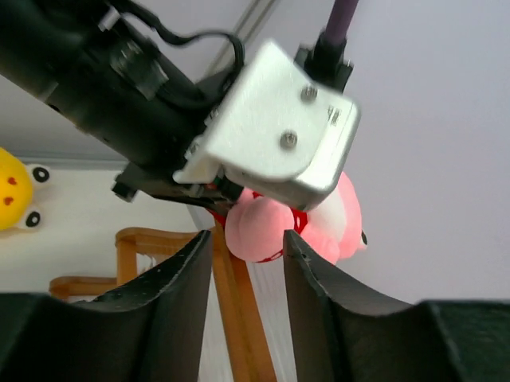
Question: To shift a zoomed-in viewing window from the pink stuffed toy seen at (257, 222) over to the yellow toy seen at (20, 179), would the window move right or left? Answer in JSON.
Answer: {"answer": "left"}

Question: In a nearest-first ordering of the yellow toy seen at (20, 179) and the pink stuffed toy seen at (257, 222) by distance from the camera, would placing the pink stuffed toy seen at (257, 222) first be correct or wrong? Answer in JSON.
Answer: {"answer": "correct"}

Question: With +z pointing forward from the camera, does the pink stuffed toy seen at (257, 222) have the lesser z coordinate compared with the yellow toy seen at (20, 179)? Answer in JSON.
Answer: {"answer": "yes"}

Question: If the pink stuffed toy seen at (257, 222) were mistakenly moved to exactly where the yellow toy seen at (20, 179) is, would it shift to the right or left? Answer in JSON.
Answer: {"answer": "left"}

